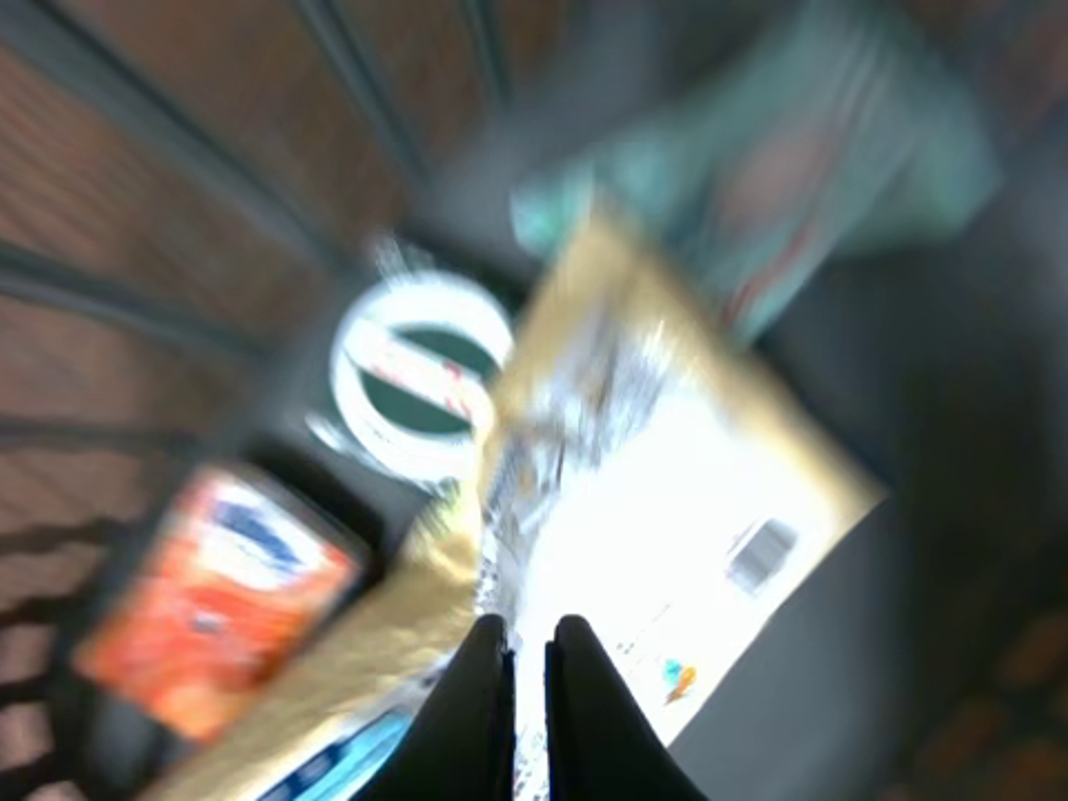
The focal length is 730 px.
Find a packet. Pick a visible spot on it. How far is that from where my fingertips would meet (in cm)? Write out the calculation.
Where the fingertips would meet: pixel (517, 657), depth ~ 9.5 cm
Packet: pixel (248, 577), depth ~ 21.3 cm
Ahead = object depth - fingertip depth = 21.3 - 9.5 = 11.8 cm
Right of the fingertips ~ -8.1 cm
Down from the fingertips ~ 1.8 cm
Total distance = sqrt(ahead**2 + right**2 + down**2) = sqrt(11.8**2 + (-8.1)**2 + 1.8**2) = 14.4 cm
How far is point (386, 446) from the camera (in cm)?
21.6
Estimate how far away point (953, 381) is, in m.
0.237
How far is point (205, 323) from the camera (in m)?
0.182
